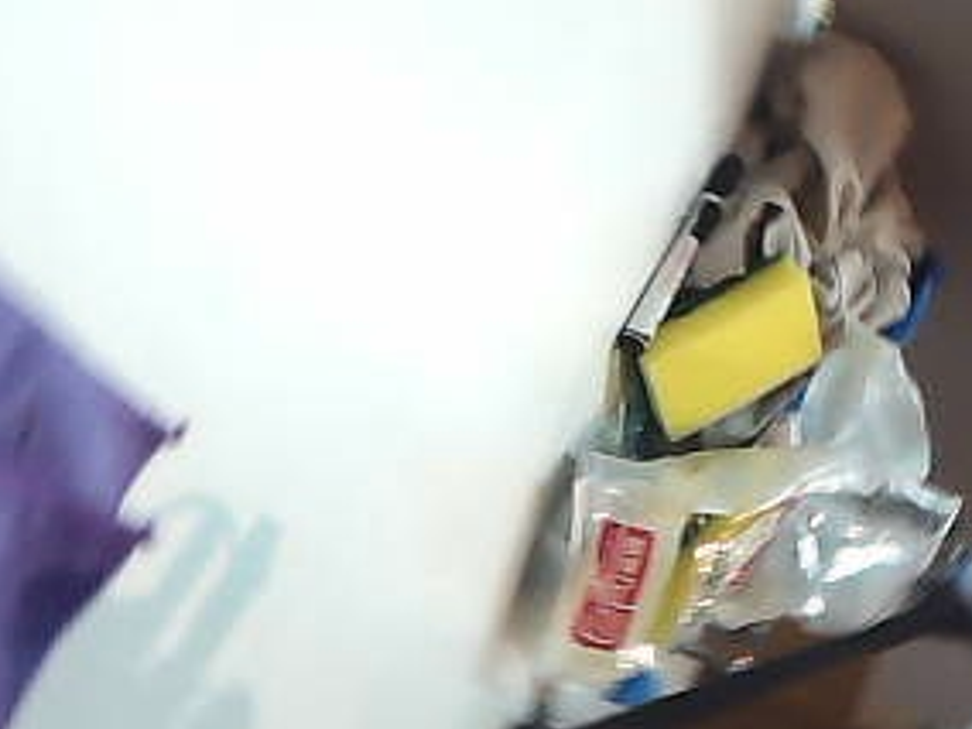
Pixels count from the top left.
If the yellow sponge were pushed directly away from the centre of the photo, which way would it move in the image, left or right? Answer in JSON.

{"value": "right"}

Hooking the yellow sponge and towing it leftward across the picture would take it which way, toward the centre or away from the centre? Answer in JSON.

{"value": "toward the centre"}

